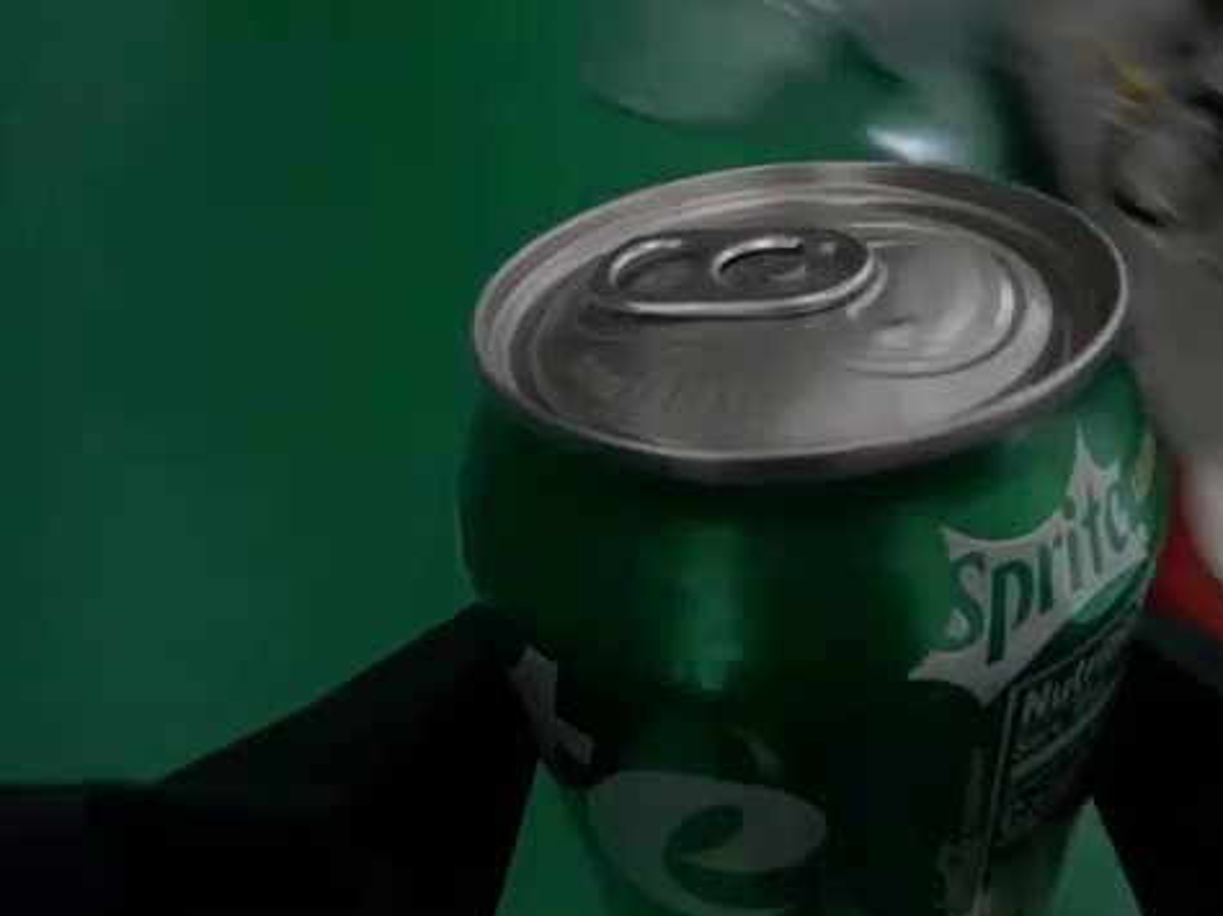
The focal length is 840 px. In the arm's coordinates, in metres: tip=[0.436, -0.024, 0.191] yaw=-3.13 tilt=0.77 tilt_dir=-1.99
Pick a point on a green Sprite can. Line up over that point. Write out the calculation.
Green Sprite can: pixel (806, 556)
Where the gripper would land: (791, 614)
Offset right in the image ≈ -0.018 m
Offset up in the image ≈ -0.003 m
Image right, in the arm's axes = (cos(yaw), sin(yaw)) = (cos(-3.13), sin(-3.13)) = (-1.000, -0.012)
Image up, in the arm's axes = (-sin(yaw), cos(yaw)) = (0.012, -1.000)
Move = offset right · image right + offset up · image up = -0.018 · (-1.000, -0.012) + (-0.003) · (0.012, -1.000) = (0.018, 0.003) m
New position = tip + move = (0.436, -0.024) + (0.018, 0.003) = (0.454, -0.021) m
Length of the move = √(0.018² + 0.003²) = 0.018 m
Lined up before the move (within 0.02 m)? 0.018 < 0.02, so yes
